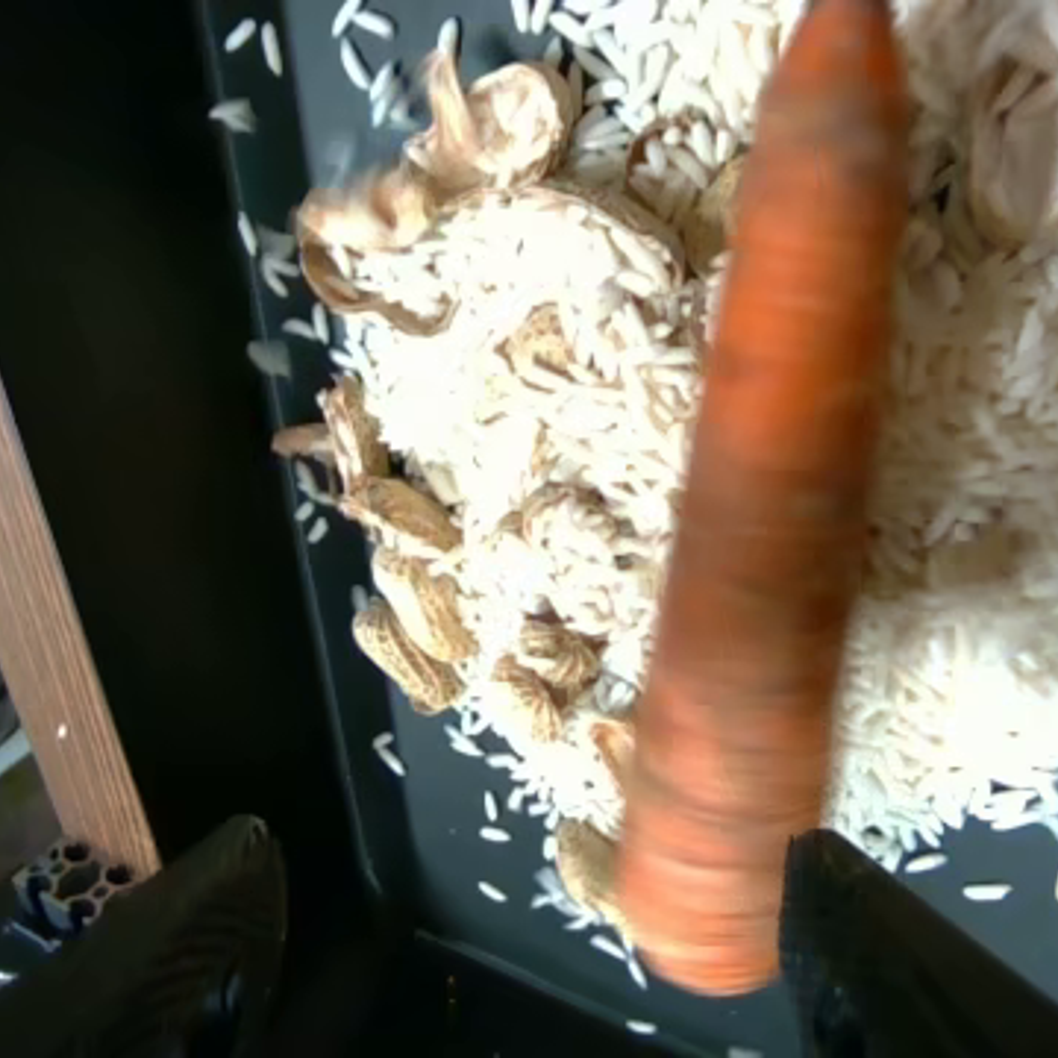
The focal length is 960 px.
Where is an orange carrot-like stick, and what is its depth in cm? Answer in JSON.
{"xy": [730, 768], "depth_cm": 11.5}
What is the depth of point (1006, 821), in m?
0.131
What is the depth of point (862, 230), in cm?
8.8
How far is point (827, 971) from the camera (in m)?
0.082
